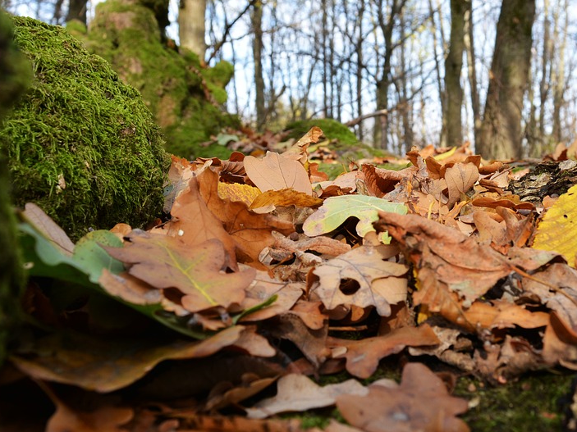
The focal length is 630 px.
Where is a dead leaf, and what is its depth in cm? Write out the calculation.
Location: (111, 357)
Opposite edges: (14, 364), (270, 347)
Span in pixels = √((270 − 14)² + (364 − 347)²) = 257 px
Actual span ≈ 12.8 cm
Distance from the camera = focal length × actual span ÷ span in pixels = 630 × 12.8 ÷ 257 = 31.4 cm
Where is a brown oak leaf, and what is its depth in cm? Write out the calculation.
Location: (185, 270)
Opposite edges: (106, 247), (245, 291)
Span in pixels = √((245 − 106)² + (291 − 247)²) = 146 px
Actual span ≈ 8.9 cm
Distance from the camera = focal length × actual span ÷ span in pixels = 630 × 8.9 ÷ 146 = 38.4 cm
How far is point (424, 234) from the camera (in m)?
0.43
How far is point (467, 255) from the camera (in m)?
0.42
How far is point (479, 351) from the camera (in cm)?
37.6
